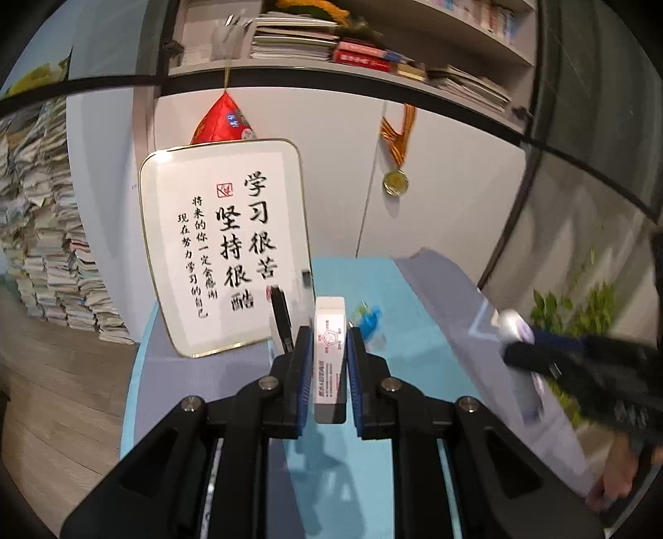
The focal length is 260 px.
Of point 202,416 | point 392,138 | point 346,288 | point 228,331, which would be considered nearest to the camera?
point 202,416

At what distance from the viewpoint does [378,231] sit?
0.682 m

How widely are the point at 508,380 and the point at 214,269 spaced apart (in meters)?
0.428

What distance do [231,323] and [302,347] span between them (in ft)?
0.696

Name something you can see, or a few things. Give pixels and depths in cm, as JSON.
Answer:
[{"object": "white eraser", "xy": [330, 344], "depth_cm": 11.6}, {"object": "framed calligraphy board", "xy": [226, 257], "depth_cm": 26.8}]

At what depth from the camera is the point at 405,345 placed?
1.089 ft

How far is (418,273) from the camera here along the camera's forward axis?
1.562ft

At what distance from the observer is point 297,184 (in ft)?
0.963

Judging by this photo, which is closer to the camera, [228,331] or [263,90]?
[228,331]

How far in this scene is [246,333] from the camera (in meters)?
0.295

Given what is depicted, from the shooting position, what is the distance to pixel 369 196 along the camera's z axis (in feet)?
2.015

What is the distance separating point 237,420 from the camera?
0.195 ft

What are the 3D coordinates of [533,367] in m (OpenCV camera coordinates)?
(0.114, 0.055, 0.103)

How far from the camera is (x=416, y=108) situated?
1.607ft

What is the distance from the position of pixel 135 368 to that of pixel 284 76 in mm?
588

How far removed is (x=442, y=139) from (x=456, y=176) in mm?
120

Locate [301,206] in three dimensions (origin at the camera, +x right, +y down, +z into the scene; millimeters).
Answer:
(-38, -78, 302)

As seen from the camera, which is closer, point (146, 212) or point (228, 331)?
point (146, 212)
